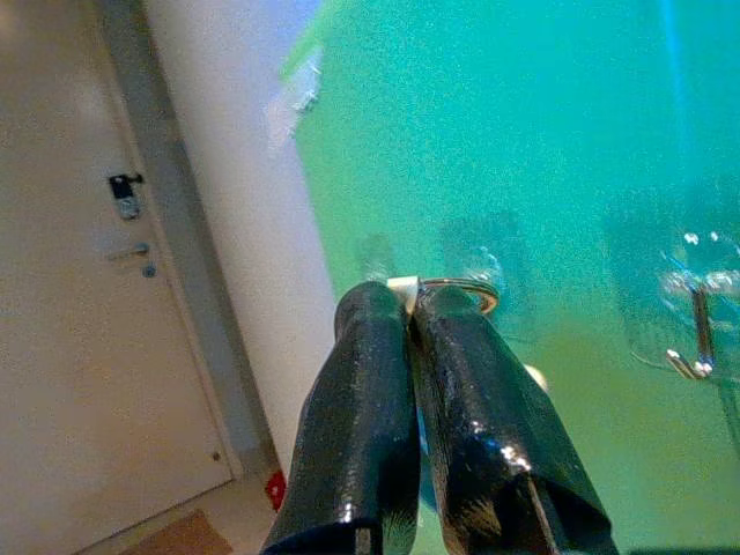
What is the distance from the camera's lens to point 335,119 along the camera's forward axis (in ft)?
0.95

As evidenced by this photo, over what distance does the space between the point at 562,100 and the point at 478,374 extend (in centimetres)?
10.7

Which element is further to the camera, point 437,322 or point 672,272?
point 672,272

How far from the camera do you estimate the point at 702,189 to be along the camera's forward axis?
112 mm

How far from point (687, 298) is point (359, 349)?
0.10 metres

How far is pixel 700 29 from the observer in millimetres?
103

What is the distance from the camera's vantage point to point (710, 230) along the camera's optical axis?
114mm

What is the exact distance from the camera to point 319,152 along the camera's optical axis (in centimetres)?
33.0

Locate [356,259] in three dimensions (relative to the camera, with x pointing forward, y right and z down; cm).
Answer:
(32.6, -1.0, -0.9)

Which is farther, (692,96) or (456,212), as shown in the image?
(456,212)

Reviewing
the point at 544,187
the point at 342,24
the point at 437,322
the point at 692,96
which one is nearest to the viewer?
the point at 437,322

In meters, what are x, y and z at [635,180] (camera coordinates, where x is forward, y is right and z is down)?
(0.126, 0.072, -0.025)

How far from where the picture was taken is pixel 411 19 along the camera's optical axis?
191 millimetres

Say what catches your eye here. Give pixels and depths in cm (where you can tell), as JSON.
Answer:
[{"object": "key ring", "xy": [490, 298]}, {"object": "free hook", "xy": [702, 328], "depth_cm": 12.3}]

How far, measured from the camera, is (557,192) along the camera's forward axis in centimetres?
15.1

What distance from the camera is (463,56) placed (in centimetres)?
17.0

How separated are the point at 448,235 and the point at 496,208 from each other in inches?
1.46
